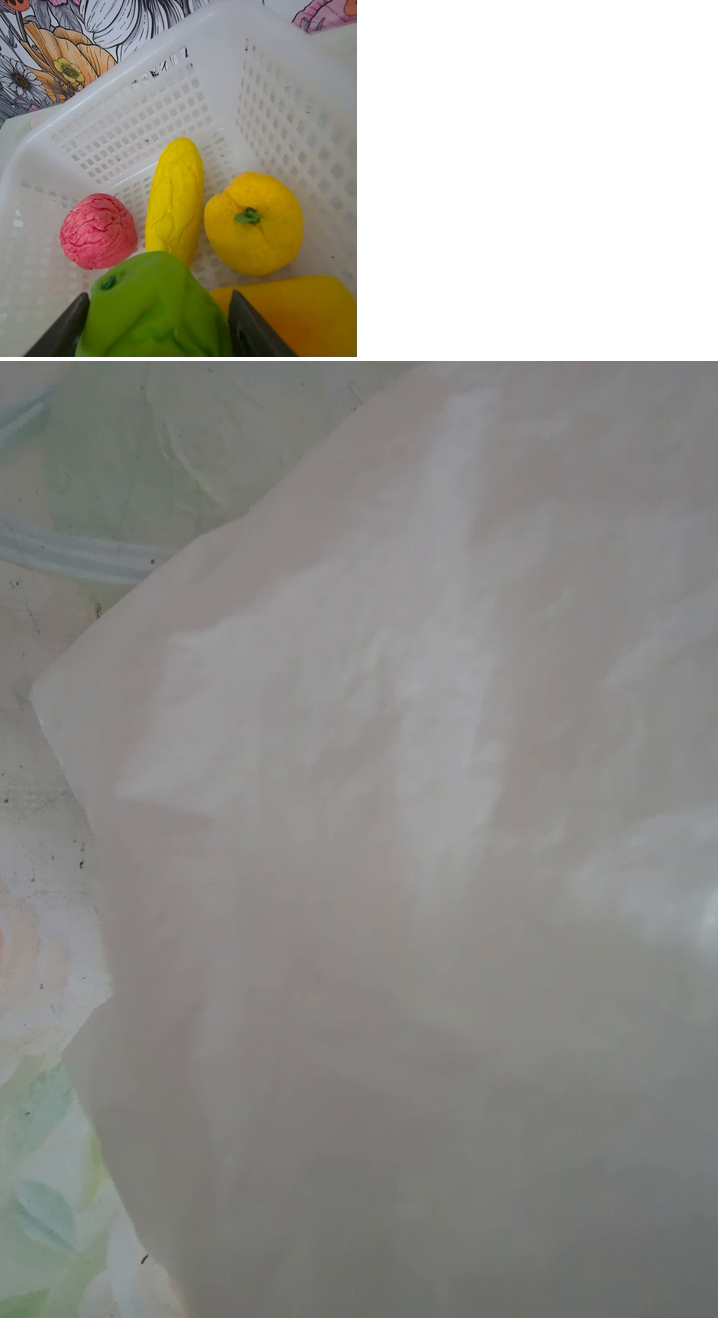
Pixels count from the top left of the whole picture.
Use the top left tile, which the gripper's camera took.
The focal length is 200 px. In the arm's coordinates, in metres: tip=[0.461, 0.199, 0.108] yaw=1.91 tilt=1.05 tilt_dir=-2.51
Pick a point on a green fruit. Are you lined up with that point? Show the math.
Green fruit: pixel (151, 308)
Spot straight below the gripper: (157, 303)
Error right in the picture ≈ 0.010 m, ignoring height (the point only appears left of the landing spot because of the viewpoint)
Error up in the picture ≈ -0.001 m
Picture right, in the arm's axes = (cos(yaw), sin(yaw)) = (cos(1.91), sin(1.91)) = (-0.333, 0.943)
Picture up, in the arm's axes = (-sin(yaw), cos(yaw)) = (-0.943, -0.333)
Move = error right × picture right + error up × picture up = 0.010 × (-0.333, 0.943) + (-0.001) × (-0.943, -0.333) = (-0.002, 0.010) m
Target = tip + move = (0.461, 0.199) + (-0.002, 0.010) = (0.459, 0.209) m
Length of the move = √((-0.002)² + 0.010²) = 0.010 m
Lined up (within 0.02 m)? 0.010 < 0.02, so yes
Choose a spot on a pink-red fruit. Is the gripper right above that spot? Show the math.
Pink-red fruit: pixel (99, 231)
Spot straight below the gripper: (157, 303)
Error right in the picture ≈ -0.075 m
Error up in the picture ≈ 0.054 m
Picture right, in the arm's axes = (cos(yaw), sin(yaw)) = (cos(1.91), sin(1.91)) = (-0.333, 0.943)
Picture up, in the arm's axes = (-sin(yaw), cos(yaw)) = (-0.943, -0.333)
Move = error right × picture right + error up × picture up = -0.075 × (-0.333, 0.943) + 0.054 × (-0.943, -0.333) = (-0.026, -0.089) m
Target = tip + move = (0.461, 0.199) + (-0.026, -0.089) = (0.435, 0.110) m
Length of the move = √((-0.026)² + (-0.089)²) = 0.093 m
Lined up (within 0.02 m)? 0.093 ≥ 0.02, so no
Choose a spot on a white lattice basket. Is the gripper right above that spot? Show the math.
White lattice basket: pixel (142, 124)
Spot straight below the gripper: (157, 303)
Error right in the picture ≈ -0.043 m
Error up in the picture ≈ 0.174 m
Picture right, in the arm's axes = (cos(yaw), sin(yaw)) = (cos(1.91), sin(1.91)) = (-0.333, 0.943)
Picture up, in the arm's axes = (-sin(yaw), cos(yaw)) = (-0.943, -0.333)
Move = error right × picture right + error up × picture up = -0.043 × (-0.333, 0.943) + 0.174 × (-0.943, -0.333) = (-0.150, -0.098) m
Target = tip + move = (0.461, 0.199) + (-0.150, -0.098) = (0.311, 0.101) m
Length of the move = √((-0.150)² + (-0.098)²) = 0.179 m
Lined up (within 0.02 m)? 0.179 ≥ 0.02, so no
